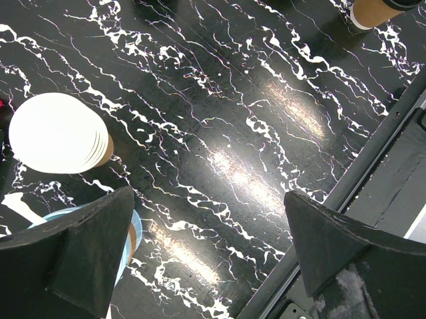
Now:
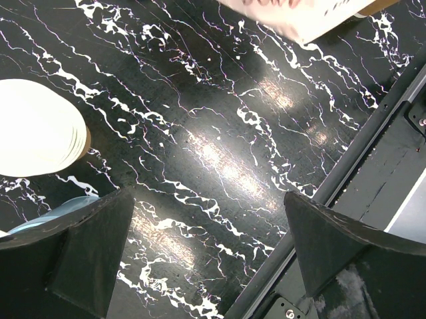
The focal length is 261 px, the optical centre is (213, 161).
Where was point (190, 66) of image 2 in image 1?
[202, 80]
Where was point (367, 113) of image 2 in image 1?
[377, 120]
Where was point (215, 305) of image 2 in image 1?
[226, 307]
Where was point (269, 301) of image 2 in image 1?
[281, 307]
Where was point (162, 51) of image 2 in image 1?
[176, 69]
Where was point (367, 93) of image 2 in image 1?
[376, 101]
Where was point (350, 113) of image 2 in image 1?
[359, 120]
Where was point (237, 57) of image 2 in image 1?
[246, 71]
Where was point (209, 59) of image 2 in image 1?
[219, 74]
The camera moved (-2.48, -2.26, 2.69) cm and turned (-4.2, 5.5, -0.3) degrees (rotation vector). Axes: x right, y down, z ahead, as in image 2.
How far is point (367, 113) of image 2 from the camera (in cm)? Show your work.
Same point in image 1: (377, 120)
Lens distortion: small
With the camera's turn undone = (377, 120) rotated by (4.2, -5.5, 0.3) degrees = (346, 104)
Disparity in x = 346 - 367 = -21 px
Pixels from centre = 346 - 213 = 133 px
Depth = (focal length * move right - pixels from centre * move ahead) / disparity = (261 * (-2.48) - 133 * 2.69) / (-21) = (-647.28 - 357.77) / (-21) = -1005.05 / (-21) = 47.9 cm
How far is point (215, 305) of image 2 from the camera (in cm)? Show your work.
Same point in image 1: (226, 307)
Lens distortion: small
With the camera's turn undone = (226, 307) rotated by (4.2, -5.5, 0.3) degrees = (200, 283)
Disparity in y = 283 - 305 = -22 px
Pixels from centre = 283 - 161 = 122 px
Depth = (focal length * move down - pixels from centre * move ahead) / disparity = (261 * (-2.26) - 122 * 2.69) / (-22) = (-589.86 - 328.18) / (-22) = -918.04 / (-22) = 41.7 cm
